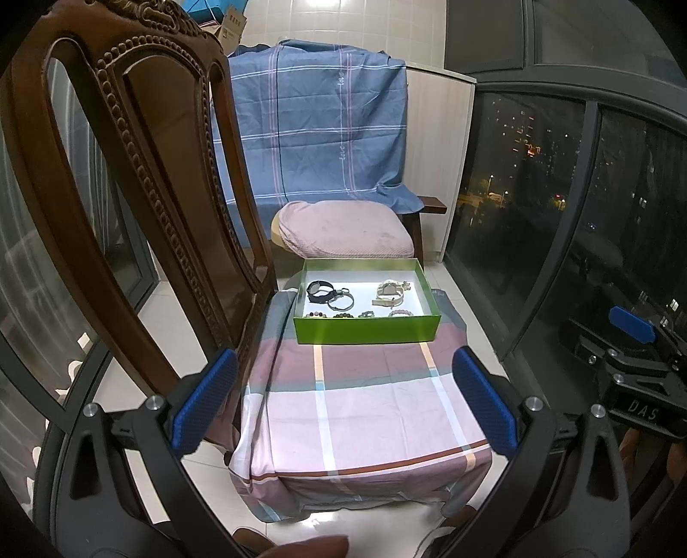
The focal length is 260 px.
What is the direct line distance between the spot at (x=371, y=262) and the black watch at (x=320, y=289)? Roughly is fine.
5 inches
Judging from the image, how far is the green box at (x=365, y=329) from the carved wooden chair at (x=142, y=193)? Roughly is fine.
16 inches
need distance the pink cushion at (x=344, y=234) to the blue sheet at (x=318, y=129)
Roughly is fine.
26 inches
